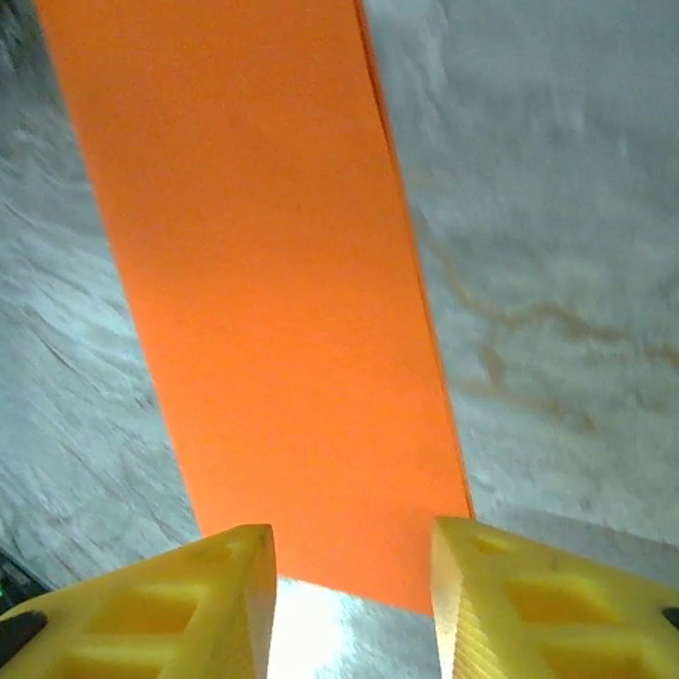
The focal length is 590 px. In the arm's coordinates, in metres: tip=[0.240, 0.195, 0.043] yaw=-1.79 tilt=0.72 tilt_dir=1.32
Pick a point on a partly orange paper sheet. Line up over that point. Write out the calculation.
Partly orange paper sheet: at (220, 81)
Spot straight below the gripper: (450, 463)
Gap right in the image ~ -0.053 m
Gap up in the image ~ 0.068 m
Image right, in the arm's axes = (cos(yaw), sin(yaw)) = (cos(-1.79), sin(-1.79)) = (-0.217, -0.976)
Image up, in the arm's axes = (-sin(yaw), cos(yaw)) = (0.976, -0.217)
Move = gap right * image right + gap up * image up = -0.053 * (-0.217, -0.976) + 0.068 * (0.976, -0.217) = (0.078, 0.037) m
New position = tip + move = (0.240, 0.195) + (0.078, 0.037) = (0.318, 0.232) m
Distance to move = sqrt(0.078**2 + 0.037**2) = 0.086 m
Lined up to begin with (within 0.02 m)? 0.086 >= 0.02, so no
